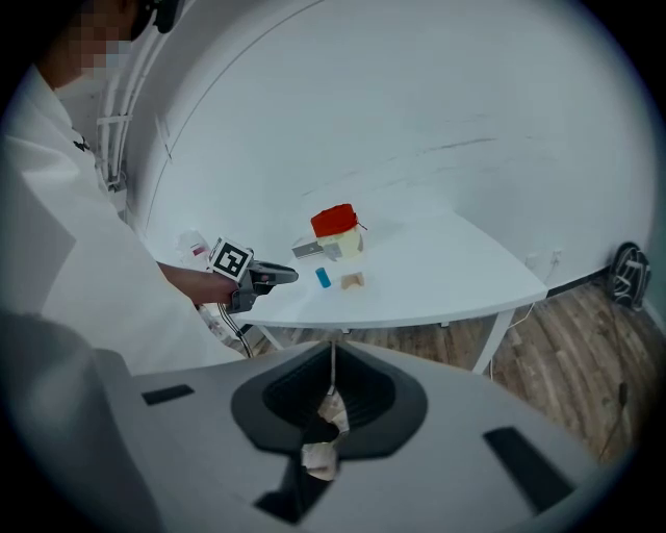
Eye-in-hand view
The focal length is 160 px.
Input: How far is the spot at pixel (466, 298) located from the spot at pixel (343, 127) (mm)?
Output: about 798 mm
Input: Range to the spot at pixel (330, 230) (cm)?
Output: about 56.7 cm
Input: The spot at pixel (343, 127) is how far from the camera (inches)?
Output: about 23.0 in
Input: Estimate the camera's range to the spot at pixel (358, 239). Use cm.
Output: about 60.9 cm
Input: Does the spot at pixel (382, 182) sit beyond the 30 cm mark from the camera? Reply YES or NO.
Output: YES
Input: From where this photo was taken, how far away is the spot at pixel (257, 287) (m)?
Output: about 0.330 m
